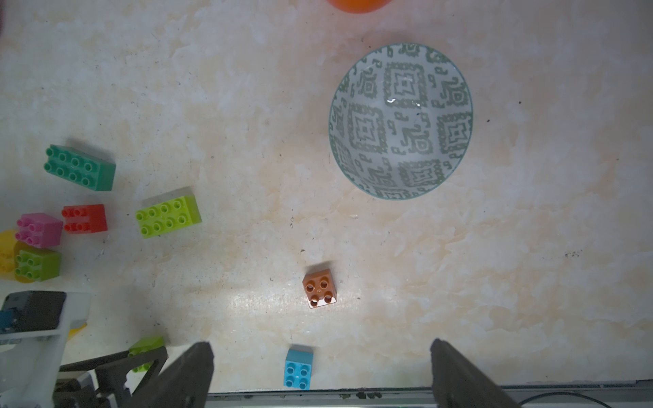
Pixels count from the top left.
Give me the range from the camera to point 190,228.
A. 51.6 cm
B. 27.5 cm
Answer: B
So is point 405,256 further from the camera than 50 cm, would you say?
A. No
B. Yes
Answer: A
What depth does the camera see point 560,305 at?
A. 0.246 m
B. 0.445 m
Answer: A
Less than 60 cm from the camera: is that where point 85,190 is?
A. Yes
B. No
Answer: A
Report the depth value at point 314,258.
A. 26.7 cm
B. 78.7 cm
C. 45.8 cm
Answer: A
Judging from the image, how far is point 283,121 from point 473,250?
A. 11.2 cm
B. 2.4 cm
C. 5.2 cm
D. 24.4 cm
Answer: D
